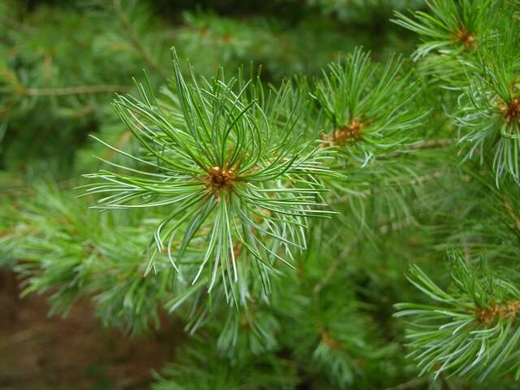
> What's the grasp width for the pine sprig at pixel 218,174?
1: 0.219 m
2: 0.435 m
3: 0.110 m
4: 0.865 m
3: 0.110 m
